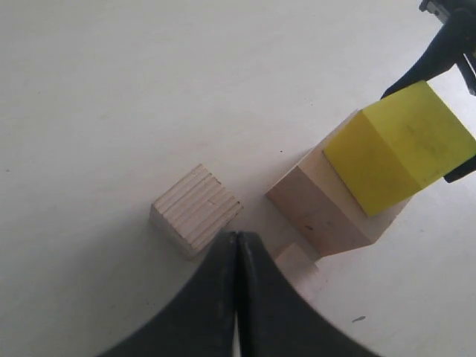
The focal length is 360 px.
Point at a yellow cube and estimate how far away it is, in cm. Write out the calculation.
Location: (399, 145)
Edges: (371, 105), (425, 186)
Apparent size = sqrt((425 - 371)**2 + (186 - 105)**2) = 97 px
Actual size ~ 5.7 cm
Distance = focal length * actual size / apparent size = 360 * 5.7 / 97 = 21.2 cm
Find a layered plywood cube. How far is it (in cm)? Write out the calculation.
Location: (294, 264)
Edges: (282, 248), (317, 291)
Apparent size = sqrt((317 - 282)**2 + (291 - 248)**2) = 55 px
Actual size ~ 4.1 cm
Distance = focal length * actual size / apparent size = 360 * 4.1 / 55 = 26.8 cm
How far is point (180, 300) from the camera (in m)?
0.077
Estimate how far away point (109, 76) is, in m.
0.345
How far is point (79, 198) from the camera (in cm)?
29.9
